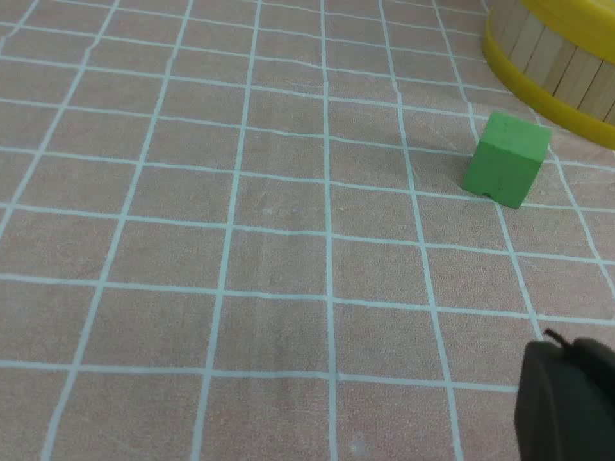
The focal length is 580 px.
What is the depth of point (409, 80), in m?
0.40
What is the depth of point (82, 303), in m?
0.24
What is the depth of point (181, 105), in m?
0.34
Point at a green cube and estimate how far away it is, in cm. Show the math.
Location: (505, 160)
Edges: (491, 199), (523, 120)
Span in the image = √((523 − 491)² + (199 − 120)²) = 85 px
True span ≈ 4.7 cm
Depth = focal length × true span ÷ span in the image = 580 × 4.7 ÷ 85 = 32.1 cm
